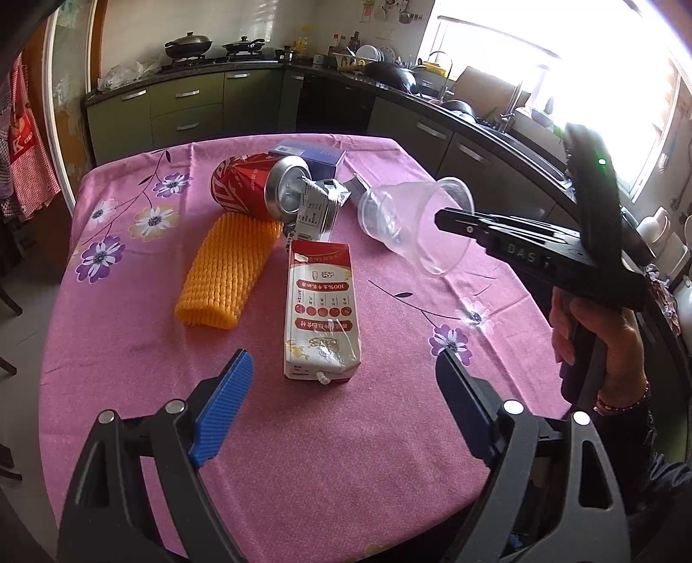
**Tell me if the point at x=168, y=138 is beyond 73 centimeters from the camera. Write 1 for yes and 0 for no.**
1

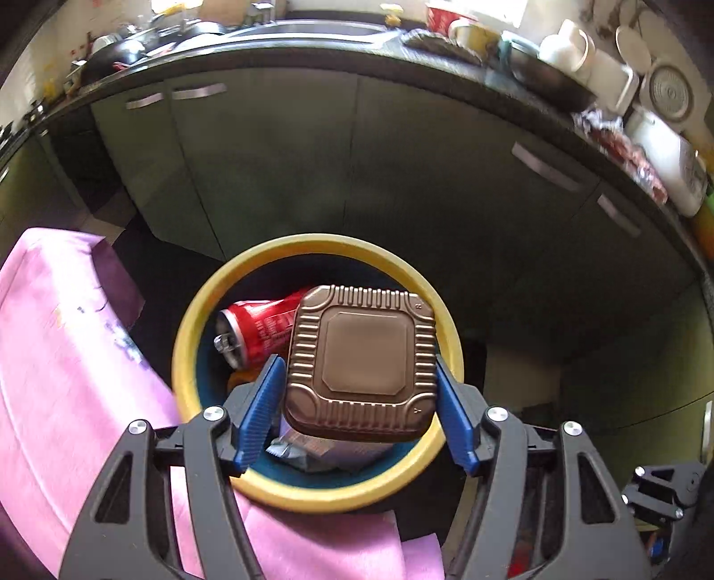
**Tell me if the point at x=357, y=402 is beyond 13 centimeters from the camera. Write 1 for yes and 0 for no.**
0

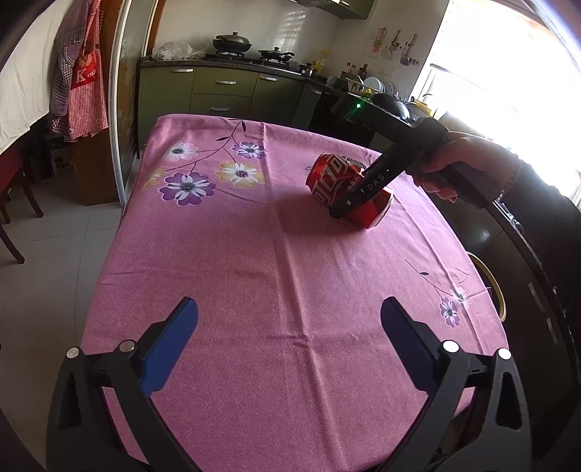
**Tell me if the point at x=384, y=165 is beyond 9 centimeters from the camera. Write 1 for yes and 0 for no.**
1

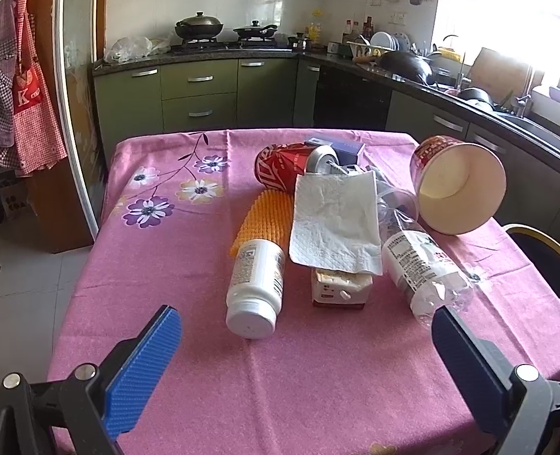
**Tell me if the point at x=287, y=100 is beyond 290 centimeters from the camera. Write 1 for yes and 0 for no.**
0

